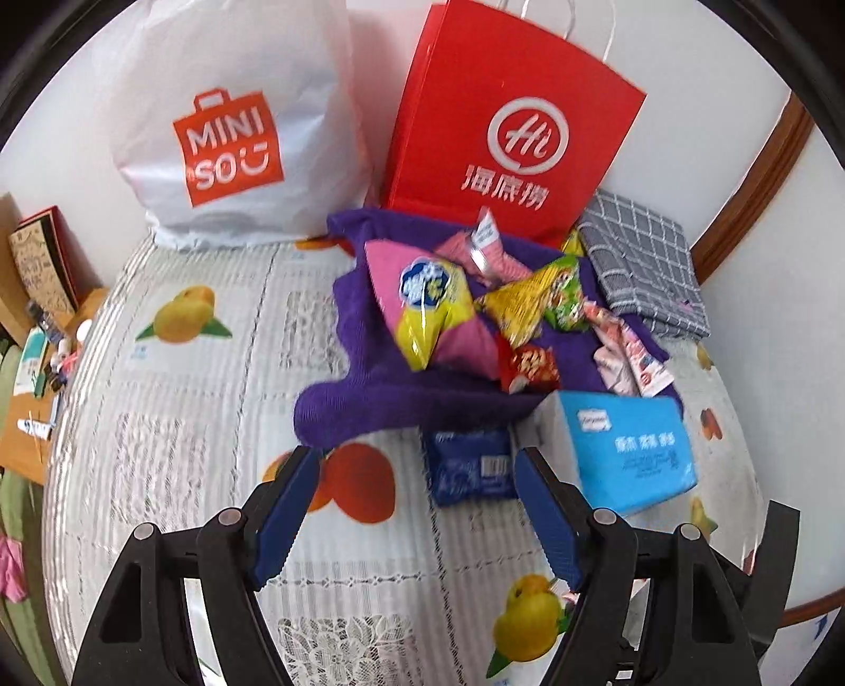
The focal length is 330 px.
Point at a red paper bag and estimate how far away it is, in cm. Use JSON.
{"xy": [507, 122], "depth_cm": 22.5}
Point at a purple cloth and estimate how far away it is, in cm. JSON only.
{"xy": [370, 407], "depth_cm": 18.5}
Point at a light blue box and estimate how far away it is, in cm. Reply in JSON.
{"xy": [629, 449], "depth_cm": 17.8}
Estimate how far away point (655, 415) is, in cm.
20.4
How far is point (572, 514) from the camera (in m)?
0.073
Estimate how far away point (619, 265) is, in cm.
33.5
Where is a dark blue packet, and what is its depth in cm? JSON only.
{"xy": [470, 467], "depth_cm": 19.5}
